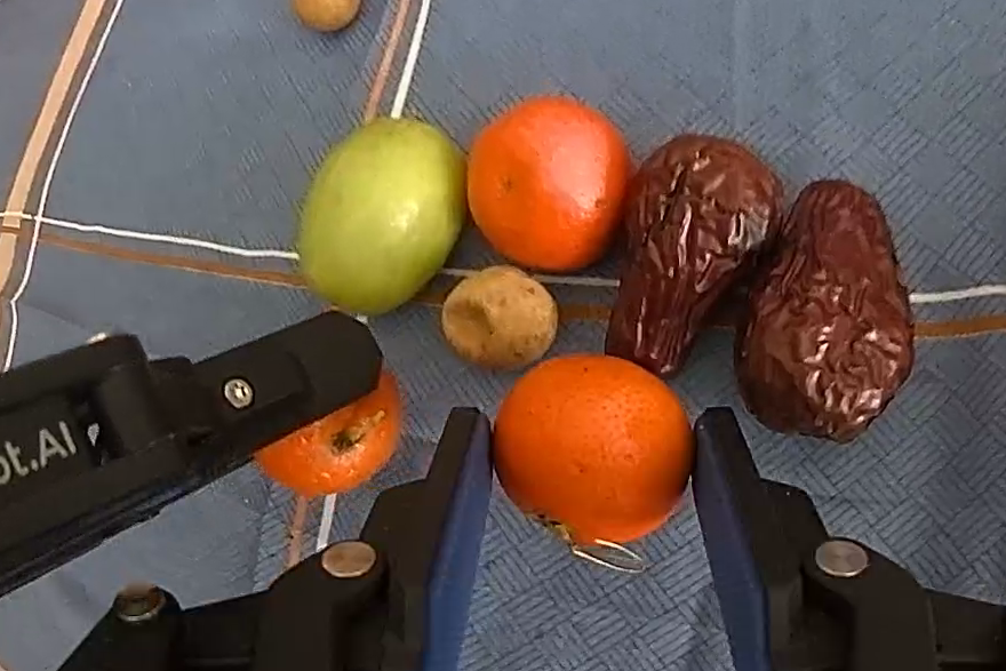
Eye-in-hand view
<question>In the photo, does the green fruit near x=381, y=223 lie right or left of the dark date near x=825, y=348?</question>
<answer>Left.</answer>
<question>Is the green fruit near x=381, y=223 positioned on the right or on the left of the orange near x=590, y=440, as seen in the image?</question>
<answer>Left.</answer>
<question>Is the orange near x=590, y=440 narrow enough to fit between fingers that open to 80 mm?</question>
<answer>Yep.</answer>
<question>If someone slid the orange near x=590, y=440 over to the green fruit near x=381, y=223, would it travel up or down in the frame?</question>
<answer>Up.</answer>
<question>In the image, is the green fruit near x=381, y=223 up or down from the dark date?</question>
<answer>Up.</answer>
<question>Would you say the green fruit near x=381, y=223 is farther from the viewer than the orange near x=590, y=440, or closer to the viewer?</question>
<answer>Farther.</answer>
